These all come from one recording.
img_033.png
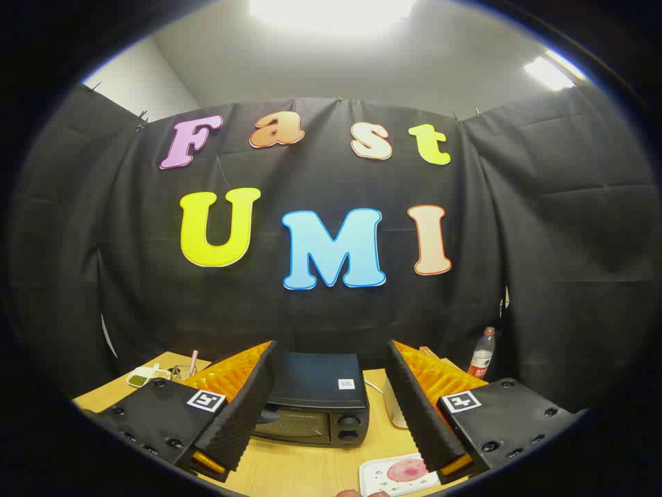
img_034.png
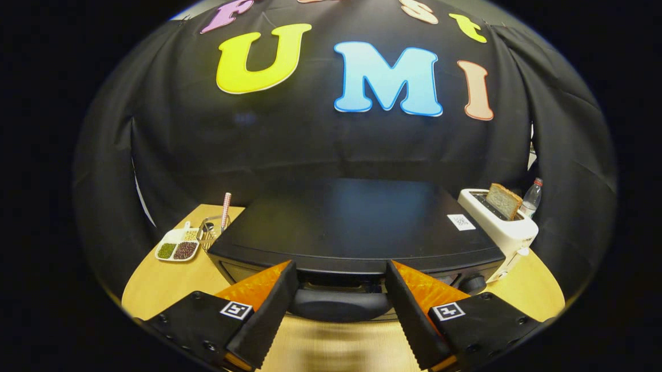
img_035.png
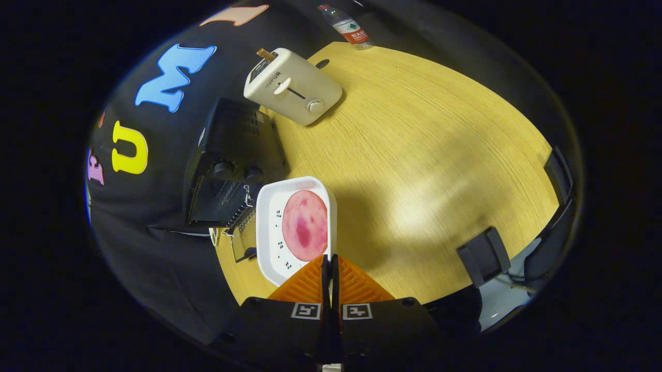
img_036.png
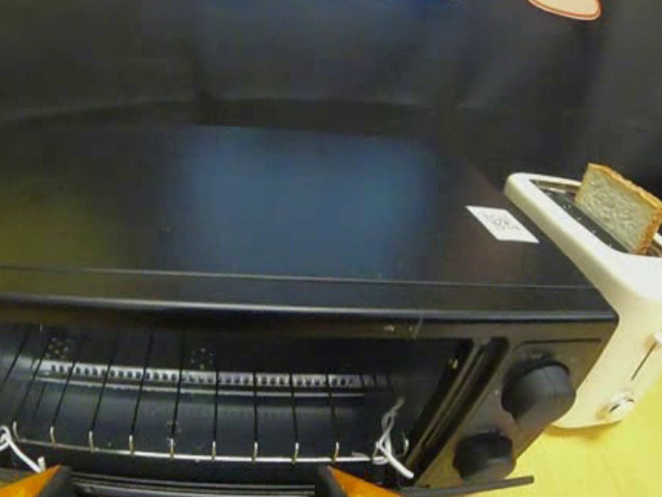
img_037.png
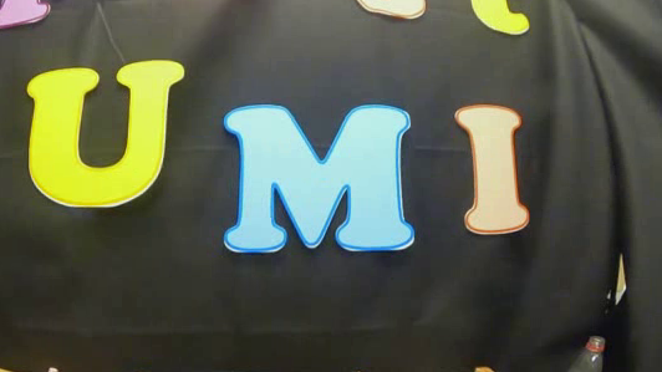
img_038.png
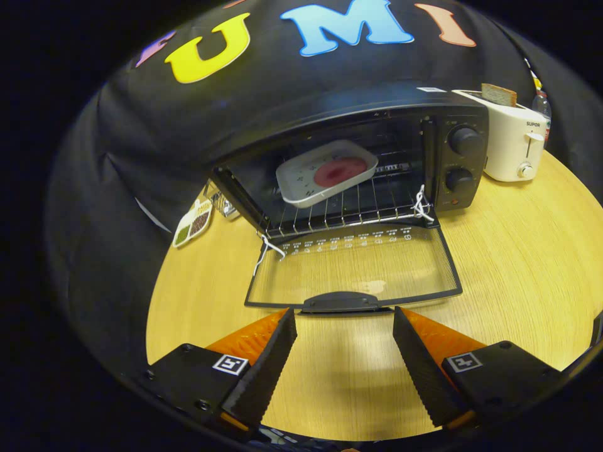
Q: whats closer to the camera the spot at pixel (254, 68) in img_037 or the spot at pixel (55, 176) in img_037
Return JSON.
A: {"result": "spot at pixel (55, 176) in img_037"}
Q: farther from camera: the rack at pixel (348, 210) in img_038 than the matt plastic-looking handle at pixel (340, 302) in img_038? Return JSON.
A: {"result": true}
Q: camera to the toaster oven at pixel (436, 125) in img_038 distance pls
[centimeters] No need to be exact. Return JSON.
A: {"result_cm": 14}
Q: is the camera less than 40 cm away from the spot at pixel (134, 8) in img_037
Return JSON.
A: {"result": false}
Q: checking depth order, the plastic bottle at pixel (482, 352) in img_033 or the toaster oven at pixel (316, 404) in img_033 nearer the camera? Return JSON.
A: {"result": "toaster oven"}
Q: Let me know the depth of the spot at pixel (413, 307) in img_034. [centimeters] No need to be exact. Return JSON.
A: {"result_cm": 7}
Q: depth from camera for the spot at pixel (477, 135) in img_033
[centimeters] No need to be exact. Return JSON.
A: {"result_cm": 86}
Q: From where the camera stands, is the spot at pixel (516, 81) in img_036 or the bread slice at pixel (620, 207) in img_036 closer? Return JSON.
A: {"result": "bread slice at pixel (620, 207) in img_036"}
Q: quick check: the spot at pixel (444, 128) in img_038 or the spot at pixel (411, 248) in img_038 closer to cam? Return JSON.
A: {"result": "spot at pixel (444, 128) in img_038"}
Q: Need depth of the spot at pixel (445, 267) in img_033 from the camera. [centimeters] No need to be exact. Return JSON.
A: {"result_cm": 81}
